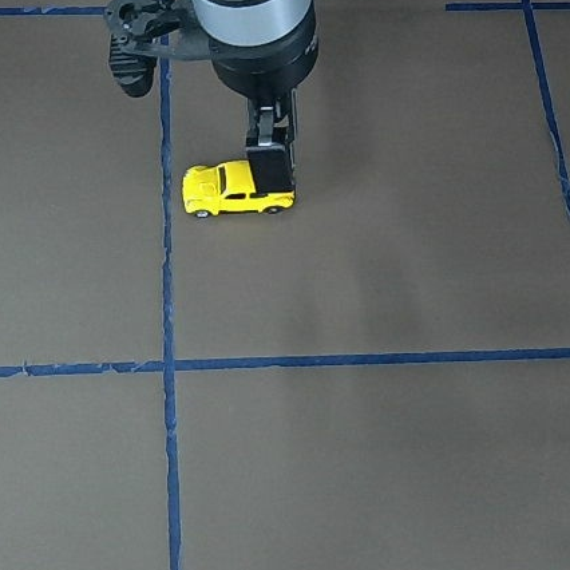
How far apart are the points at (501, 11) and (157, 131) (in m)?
0.406
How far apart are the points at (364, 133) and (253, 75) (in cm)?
37.1
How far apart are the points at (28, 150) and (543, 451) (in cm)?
56.2
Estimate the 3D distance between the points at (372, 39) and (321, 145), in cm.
14.5
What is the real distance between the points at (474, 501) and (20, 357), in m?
0.418
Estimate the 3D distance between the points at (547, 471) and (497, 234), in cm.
23.1
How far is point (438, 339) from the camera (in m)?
0.851
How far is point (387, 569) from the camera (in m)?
0.769
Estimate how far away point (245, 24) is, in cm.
54.7
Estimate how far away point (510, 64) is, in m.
0.983
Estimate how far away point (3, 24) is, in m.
0.976
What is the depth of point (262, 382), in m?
0.833
